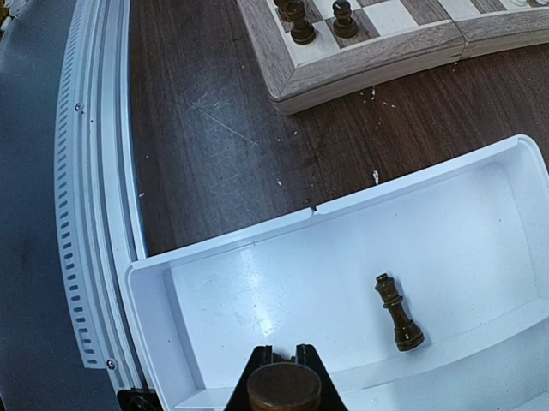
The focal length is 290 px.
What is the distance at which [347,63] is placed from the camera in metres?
0.17

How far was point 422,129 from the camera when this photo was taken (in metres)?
0.17

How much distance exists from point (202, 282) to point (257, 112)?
0.13 metres

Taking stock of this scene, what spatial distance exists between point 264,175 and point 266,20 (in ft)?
0.39

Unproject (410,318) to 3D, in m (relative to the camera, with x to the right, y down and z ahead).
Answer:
(0.081, 0.071, 0.158)

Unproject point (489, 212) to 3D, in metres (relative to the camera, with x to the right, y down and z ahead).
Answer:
(0.135, 0.006, 0.153)

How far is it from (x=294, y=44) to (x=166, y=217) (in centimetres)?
16.0

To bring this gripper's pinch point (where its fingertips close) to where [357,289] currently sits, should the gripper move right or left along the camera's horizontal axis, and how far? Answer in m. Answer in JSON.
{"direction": "right", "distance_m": 0.047}

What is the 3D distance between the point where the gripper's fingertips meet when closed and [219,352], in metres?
0.12

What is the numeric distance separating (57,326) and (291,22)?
37.7cm

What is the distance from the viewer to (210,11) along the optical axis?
0.785 feet

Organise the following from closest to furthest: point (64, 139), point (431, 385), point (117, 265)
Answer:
point (431, 385), point (117, 265), point (64, 139)

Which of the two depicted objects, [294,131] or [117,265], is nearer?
[294,131]

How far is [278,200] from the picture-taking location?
0.20 meters

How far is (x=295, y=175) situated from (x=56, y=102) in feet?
1.10

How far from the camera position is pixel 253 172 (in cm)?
20.2

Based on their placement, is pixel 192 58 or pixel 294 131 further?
pixel 192 58

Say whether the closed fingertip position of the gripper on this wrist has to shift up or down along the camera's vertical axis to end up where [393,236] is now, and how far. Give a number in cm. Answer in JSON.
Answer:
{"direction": "up", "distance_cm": 3.4}

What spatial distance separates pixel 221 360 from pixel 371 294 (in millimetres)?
114

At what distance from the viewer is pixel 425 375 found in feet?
0.49

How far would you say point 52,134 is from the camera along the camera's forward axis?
10.96 inches

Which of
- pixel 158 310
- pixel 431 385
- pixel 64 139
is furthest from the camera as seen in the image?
pixel 64 139

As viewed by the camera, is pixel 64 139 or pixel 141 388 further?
pixel 64 139

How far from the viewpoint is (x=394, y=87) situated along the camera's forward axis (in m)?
0.18

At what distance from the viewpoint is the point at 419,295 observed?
0.16 meters

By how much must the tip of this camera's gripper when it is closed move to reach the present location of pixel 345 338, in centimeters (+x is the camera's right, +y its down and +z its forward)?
(4.0, 3.1, 7.5)

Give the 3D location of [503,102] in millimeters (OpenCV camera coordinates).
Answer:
(163, -74, 160)
